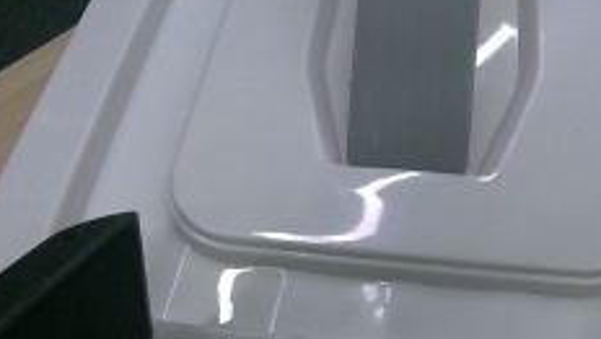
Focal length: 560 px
[INFO] camera distance the point at <16, 68> minus the point at <86, 244>: 274mm
[INFO] nearest to cam (the point at <123, 304>|the point at <24, 107>): The point at <123, 304>
[INFO] the point at <283, 317> camera depth: 103mm
